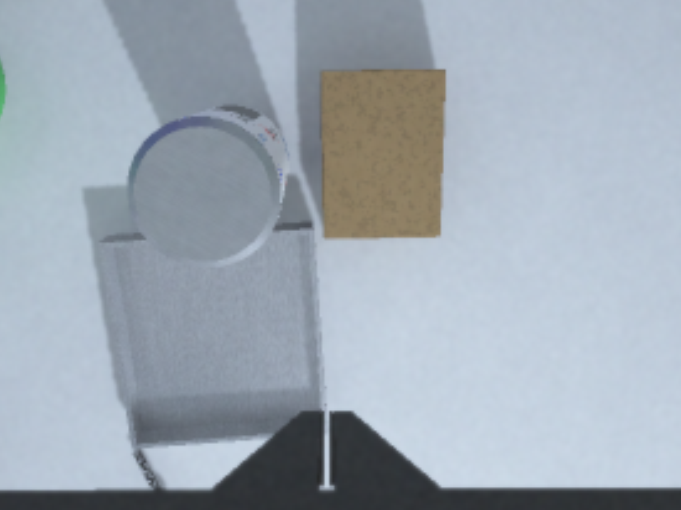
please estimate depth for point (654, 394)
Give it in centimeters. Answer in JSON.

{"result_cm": 44.3}

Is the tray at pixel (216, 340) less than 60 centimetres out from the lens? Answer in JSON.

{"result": true}

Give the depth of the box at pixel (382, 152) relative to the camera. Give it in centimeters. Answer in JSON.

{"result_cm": 35.7}

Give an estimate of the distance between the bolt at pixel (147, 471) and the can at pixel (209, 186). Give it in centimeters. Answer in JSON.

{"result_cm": 25.4}

